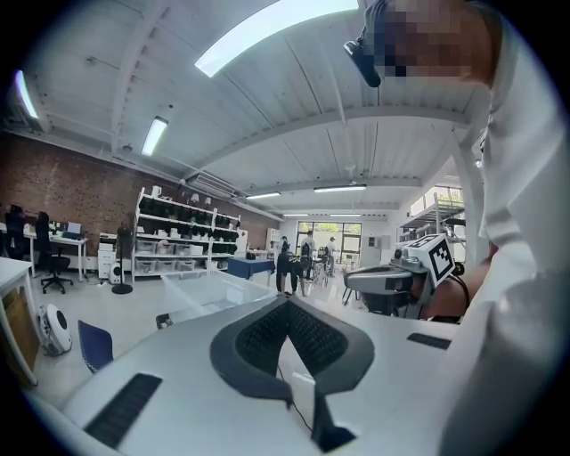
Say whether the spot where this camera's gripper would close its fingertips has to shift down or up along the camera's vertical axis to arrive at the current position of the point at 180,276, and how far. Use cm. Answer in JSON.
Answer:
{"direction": "down", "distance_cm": 27.3}

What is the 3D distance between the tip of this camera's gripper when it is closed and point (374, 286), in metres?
0.15

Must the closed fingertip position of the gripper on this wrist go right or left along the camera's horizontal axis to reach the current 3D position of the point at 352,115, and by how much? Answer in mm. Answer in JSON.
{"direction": "right", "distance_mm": 820}

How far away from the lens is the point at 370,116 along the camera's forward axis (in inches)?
44.67

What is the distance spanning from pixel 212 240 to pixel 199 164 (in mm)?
2146

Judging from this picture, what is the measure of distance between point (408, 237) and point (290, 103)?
326.1 cm

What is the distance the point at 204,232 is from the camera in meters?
3.48

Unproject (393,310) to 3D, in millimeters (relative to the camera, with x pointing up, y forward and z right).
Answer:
(-146, 178, 195)

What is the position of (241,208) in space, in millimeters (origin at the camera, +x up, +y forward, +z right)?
(819, 5345, -1729)

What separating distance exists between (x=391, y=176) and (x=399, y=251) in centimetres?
350.4

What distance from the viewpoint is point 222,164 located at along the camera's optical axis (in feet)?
9.58

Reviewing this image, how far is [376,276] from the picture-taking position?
176 millimetres

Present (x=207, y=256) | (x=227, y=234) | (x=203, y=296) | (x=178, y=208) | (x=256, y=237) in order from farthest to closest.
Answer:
1. (x=256, y=237)
2. (x=227, y=234)
3. (x=207, y=256)
4. (x=178, y=208)
5. (x=203, y=296)

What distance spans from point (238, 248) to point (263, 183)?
7.958 ft

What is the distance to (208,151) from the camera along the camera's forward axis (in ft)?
7.91

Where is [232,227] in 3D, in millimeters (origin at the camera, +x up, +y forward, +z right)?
(40, 4404, -1736)

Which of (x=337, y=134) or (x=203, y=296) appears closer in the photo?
(x=203, y=296)

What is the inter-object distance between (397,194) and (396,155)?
206.6 centimetres

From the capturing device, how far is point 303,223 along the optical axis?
17.724ft

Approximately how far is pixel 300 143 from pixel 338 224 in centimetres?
363.1

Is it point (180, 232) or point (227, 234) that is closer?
point (180, 232)

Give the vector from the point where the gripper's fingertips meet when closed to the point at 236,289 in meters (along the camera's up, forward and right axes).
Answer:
(-0.379, 0.761, -0.342)

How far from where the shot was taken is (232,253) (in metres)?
4.38

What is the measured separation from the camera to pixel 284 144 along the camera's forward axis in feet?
7.12

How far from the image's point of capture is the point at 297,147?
2.20 m

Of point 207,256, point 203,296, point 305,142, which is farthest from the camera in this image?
point 207,256

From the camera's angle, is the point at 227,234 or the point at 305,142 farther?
the point at 227,234
